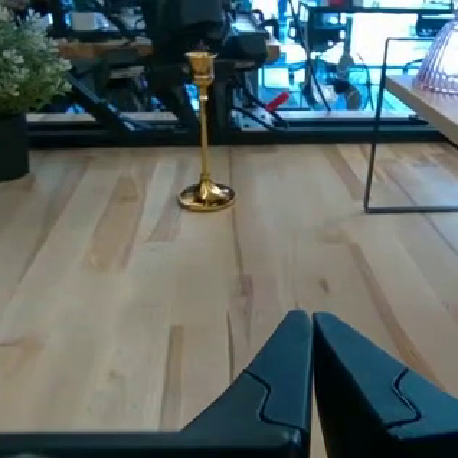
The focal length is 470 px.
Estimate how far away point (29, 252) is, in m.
0.440
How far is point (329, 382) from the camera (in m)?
0.087
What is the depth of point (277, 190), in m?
0.575
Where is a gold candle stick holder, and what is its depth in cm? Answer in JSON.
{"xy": [206, 196], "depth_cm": 52.7}
